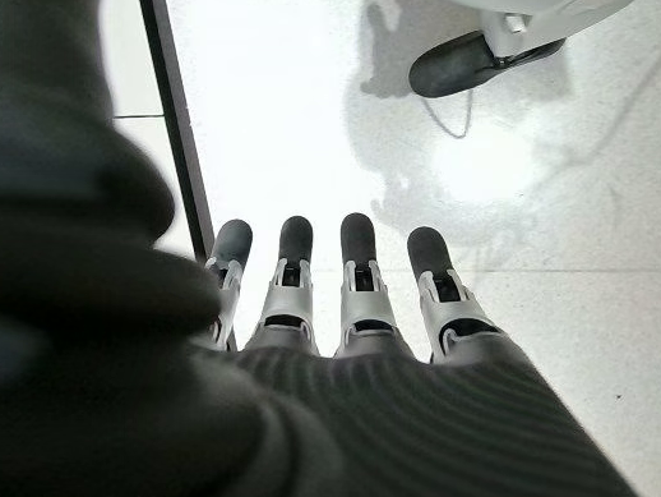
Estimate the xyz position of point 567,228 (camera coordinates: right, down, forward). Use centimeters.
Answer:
(31.9, -2.9, 55.0)

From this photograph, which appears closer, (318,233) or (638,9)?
(638,9)

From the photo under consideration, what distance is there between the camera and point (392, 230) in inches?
24.02

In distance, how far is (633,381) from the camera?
0.59 metres

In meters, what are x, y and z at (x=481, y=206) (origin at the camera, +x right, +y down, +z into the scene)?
(0.215, -0.061, 0.568)

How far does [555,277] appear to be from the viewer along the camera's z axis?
57.3 centimetres

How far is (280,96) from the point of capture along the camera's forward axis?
586mm

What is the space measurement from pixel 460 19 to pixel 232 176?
40.3cm

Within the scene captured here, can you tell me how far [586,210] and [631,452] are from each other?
1.264 feet

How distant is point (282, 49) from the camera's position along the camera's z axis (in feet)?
1.85

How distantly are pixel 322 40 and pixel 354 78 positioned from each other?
0.238 ft

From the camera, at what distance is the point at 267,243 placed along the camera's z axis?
0.67 meters

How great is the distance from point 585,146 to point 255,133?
18.11 inches

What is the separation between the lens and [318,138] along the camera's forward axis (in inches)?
23.34

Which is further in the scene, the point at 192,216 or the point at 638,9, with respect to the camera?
the point at 192,216

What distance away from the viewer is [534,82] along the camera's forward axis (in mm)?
504

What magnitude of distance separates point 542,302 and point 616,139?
23.4 cm

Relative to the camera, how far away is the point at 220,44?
1.907 ft

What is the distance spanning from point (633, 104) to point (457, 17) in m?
0.24

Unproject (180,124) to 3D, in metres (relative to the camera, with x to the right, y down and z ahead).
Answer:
(-0.250, -0.206, 0.610)
